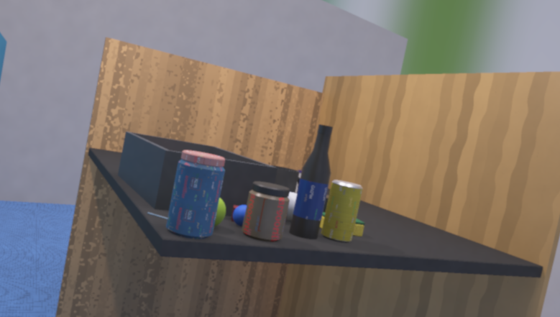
1. So how far away from us is the can @ x=341, y=211 in this picture? Answer in centimetres. Format: JSON
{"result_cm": 98}
2. distance from camera to pixel x=273, y=186? Answer in centimetres. Format: JSON
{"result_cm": 87}
3. Depth to the jar @ x=266, y=212, please. Answer in centimetres. Format: JSON
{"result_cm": 85}
4. Kindly provide the distance between pixel x=184, y=292 and the bottle @ x=313, y=188. Answer in centimetres. Format: JSON
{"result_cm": 130}
5. What's the z-distance of the bottle @ x=313, y=188 from the camera? Answer in centimetres. Format: JSON
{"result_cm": 95}
6. For this image, determine the depth of pixel x=369, y=229. Answer in centimetres. Format: JSON
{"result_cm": 122}
7. Please tell me the depth of pixel x=183, y=172 as seen from the camera. Answer in centimetres. Format: JSON
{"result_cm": 77}
